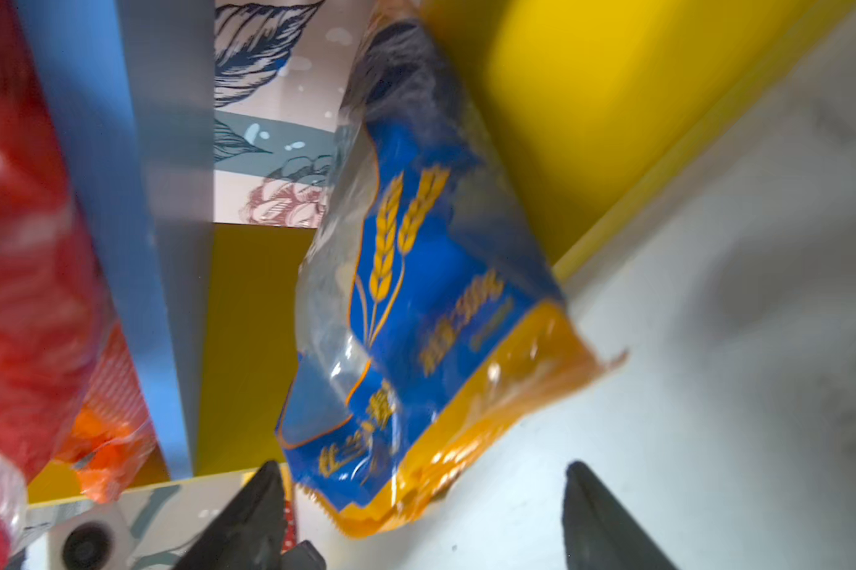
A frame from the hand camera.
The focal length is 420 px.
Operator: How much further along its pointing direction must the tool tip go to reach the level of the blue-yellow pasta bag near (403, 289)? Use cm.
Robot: 3.9
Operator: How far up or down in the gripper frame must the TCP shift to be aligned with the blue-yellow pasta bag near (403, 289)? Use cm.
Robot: 2.3 up
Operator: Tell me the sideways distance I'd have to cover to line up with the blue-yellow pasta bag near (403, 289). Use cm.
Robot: 0.4 left
